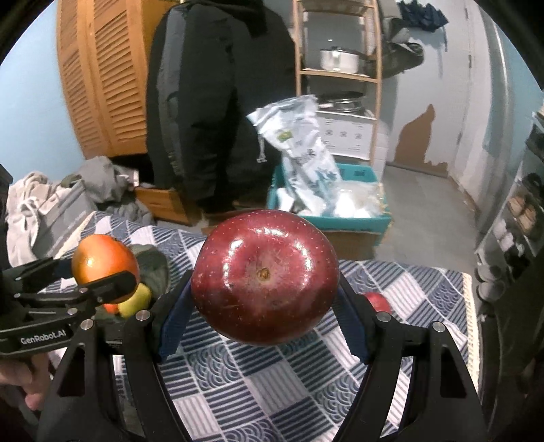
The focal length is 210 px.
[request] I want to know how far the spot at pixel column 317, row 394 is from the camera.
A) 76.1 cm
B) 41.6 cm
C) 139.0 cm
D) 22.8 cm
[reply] D
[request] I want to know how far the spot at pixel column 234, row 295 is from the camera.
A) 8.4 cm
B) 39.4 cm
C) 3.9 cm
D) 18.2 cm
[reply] A
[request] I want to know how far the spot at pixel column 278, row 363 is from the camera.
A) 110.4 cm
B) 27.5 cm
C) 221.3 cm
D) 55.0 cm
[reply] B
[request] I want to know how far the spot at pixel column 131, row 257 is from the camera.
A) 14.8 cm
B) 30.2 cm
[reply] A
